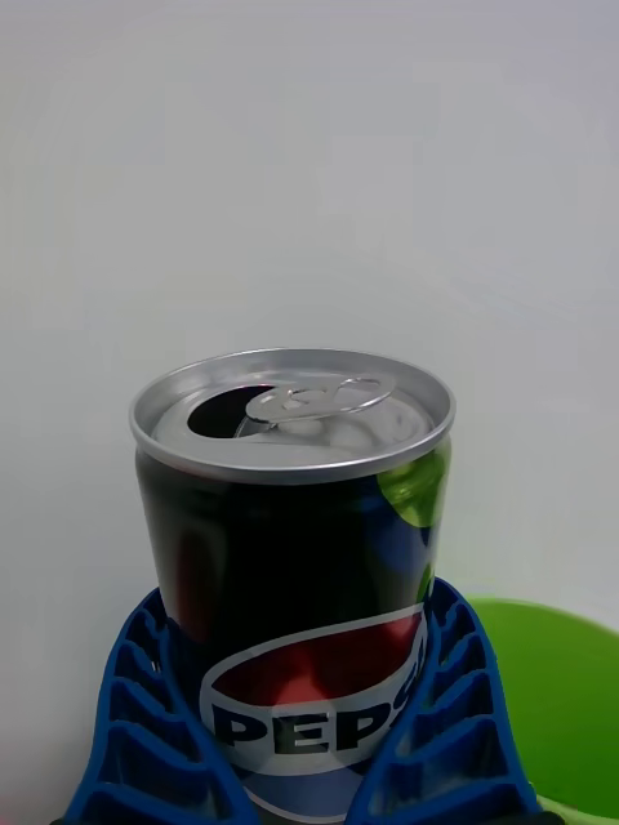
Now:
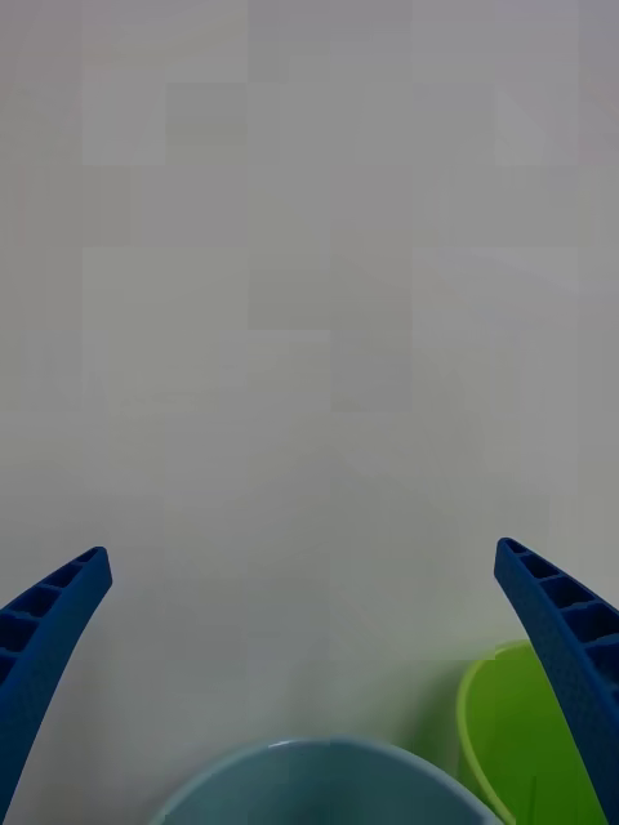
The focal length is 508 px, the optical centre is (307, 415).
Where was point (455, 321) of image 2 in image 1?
[412, 318]
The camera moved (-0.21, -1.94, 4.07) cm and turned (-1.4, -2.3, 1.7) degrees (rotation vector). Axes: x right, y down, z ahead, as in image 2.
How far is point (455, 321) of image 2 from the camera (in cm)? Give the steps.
In image 1: (412, 318)
Lens distortion: small
With the camera's turn undone = (412, 318) rotated by (1.4, 2.3, -1.7) degrees = (431, 301)
Shift in x = 431 − 455 = -24 px
Pixels from centre = 431 − 307 = 124 px
Depth = (focal length × move right − pixels from centre × move ahead) ÷ shift = (508 × (-0.21) − 124 × 4.07) ÷ (-24) = (-106.68 − 504.68) ÷ (-24) = -611.36 ÷ (-24) = 25.5 cm
